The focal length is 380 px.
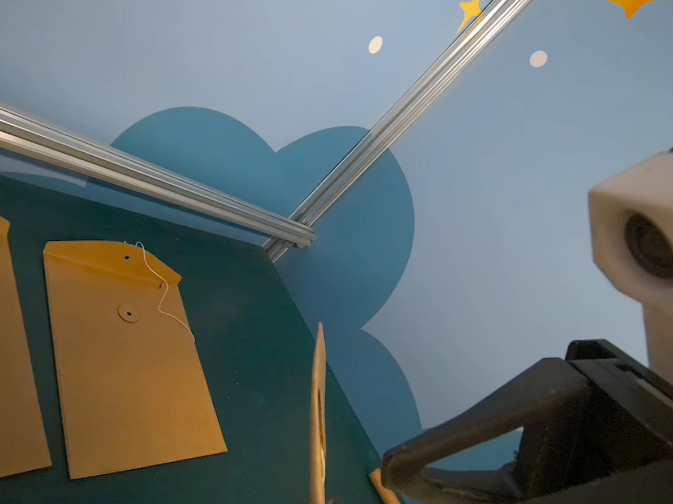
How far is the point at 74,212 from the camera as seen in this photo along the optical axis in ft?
1.53

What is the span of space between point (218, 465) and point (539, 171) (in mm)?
618

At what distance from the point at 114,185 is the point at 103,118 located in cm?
8.1

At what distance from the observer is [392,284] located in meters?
0.73

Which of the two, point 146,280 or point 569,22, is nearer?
point 146,280

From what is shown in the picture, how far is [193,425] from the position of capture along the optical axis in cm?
40.2

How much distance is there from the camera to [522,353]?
623 millimetres

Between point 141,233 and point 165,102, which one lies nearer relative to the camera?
point 165,102

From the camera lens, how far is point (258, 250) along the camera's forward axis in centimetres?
78.0

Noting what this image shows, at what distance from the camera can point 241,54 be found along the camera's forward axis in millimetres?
509

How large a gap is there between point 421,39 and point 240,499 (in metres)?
0.67

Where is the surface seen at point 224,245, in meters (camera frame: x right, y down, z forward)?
(-0.205, -0.007, 0.688)

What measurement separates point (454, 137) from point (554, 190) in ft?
0.61

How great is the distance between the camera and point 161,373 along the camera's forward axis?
1.346ft

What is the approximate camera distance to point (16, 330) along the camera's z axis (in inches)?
12.67

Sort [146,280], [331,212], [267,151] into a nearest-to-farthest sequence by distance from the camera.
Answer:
[146,280], [267,151], [331,212]

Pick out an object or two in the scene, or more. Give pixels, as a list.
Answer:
- bag [317,423]

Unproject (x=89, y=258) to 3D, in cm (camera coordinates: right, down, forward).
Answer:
(-28.5, 0.9, 42.6)
